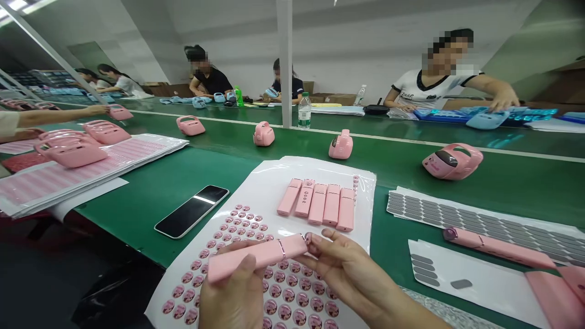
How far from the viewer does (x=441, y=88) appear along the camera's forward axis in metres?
1.000

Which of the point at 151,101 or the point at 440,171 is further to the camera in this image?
the point at 151,101

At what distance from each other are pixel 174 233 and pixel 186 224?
2.6 centimetres

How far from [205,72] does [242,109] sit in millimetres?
693

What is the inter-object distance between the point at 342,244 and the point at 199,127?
0.863 metres

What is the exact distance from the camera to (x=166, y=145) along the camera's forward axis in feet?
2.002

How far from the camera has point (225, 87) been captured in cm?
158.7

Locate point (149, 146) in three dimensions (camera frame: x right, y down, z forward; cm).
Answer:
(-58.9, -11.4, 60.5)

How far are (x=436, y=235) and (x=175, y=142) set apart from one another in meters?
0.932

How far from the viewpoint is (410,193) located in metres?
0.365

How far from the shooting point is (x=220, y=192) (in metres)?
0.384

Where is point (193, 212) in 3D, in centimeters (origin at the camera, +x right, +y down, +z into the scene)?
(-22.0, 14.2, 33.3)

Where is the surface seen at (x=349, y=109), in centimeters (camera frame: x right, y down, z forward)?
(47.7, -57.9, 108.0)

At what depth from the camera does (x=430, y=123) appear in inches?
34.37

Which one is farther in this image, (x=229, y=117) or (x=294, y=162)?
(x=229, y=117)

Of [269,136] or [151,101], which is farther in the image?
[151,101]

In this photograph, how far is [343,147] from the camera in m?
0.466

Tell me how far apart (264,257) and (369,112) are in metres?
1.217

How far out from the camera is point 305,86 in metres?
2.777

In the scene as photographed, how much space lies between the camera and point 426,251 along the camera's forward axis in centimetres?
26.0

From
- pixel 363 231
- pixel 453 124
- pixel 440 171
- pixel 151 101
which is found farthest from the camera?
pixel 151 101

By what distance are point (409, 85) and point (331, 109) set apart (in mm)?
644

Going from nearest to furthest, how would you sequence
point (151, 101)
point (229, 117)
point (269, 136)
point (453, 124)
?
point (269, 136)
point (453, 124)
point (229, 117)
point (151, 101)
